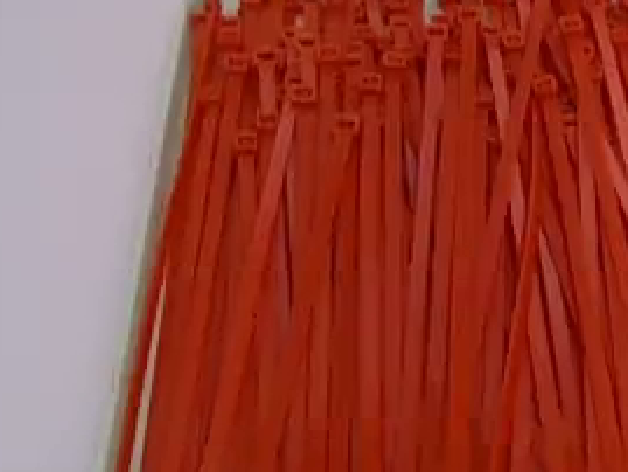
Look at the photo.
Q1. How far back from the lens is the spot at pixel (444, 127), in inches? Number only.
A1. 13.2

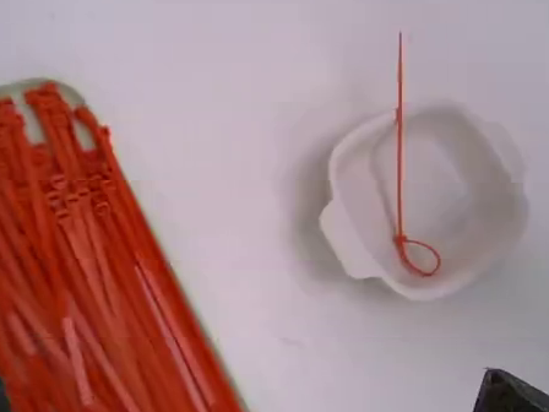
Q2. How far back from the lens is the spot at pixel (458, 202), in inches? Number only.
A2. 18.0

